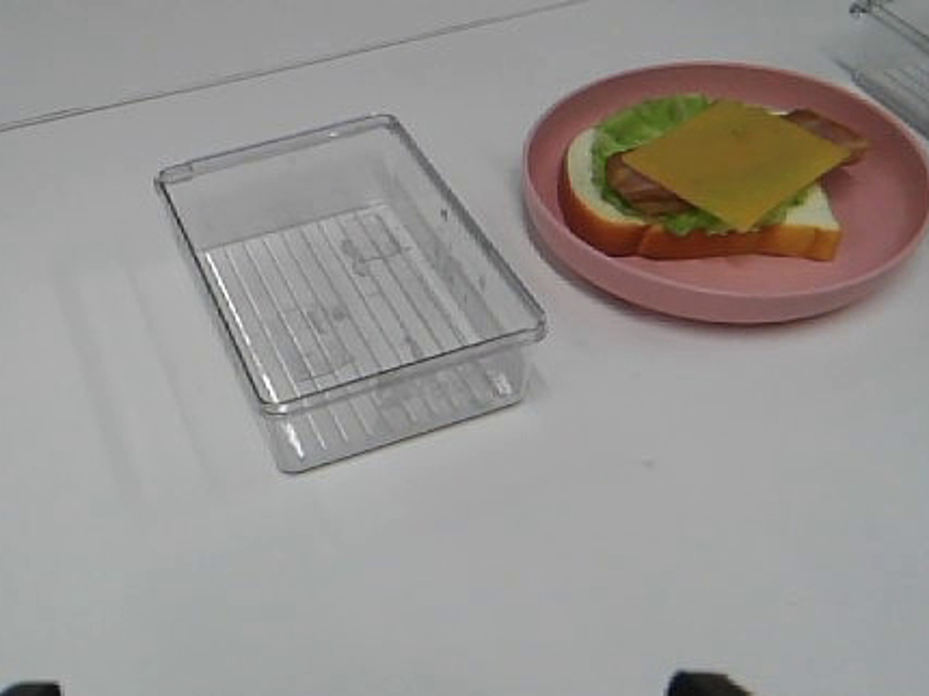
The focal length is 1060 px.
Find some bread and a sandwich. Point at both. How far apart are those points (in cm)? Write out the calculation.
Bread: at (809, 232), depth ≈ 54.0 cm
Sandwich: at (683, 174), depth ≈ 55.3 cm
Gap in the image plane ≈ 6.7 cm
Depth gap = 55.3 - 54.0 = 1.3 cm
Total distance = √(gap in the image plane² + depth gap²) = √(6.7² + 1.3²) = 6.8 cm
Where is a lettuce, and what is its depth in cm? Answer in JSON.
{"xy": [647, 119], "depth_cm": 59.5}
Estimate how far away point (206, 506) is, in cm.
46.5
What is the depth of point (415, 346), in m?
0.527
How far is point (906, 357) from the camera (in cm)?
50.9
